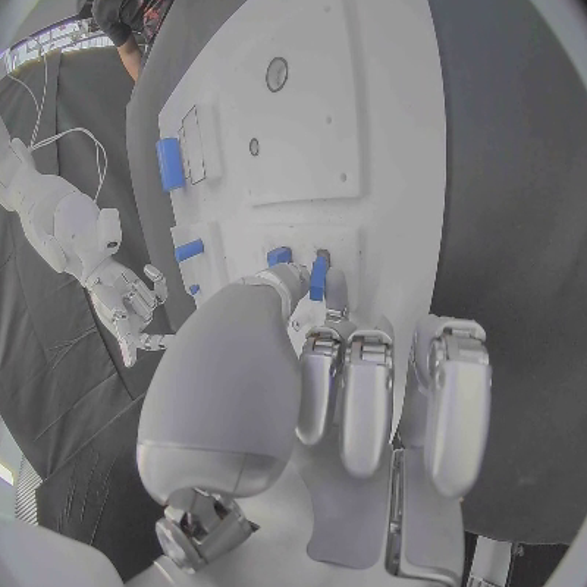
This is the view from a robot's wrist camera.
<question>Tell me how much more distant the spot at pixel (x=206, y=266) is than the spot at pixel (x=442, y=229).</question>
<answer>about 15.8 cm</answer>
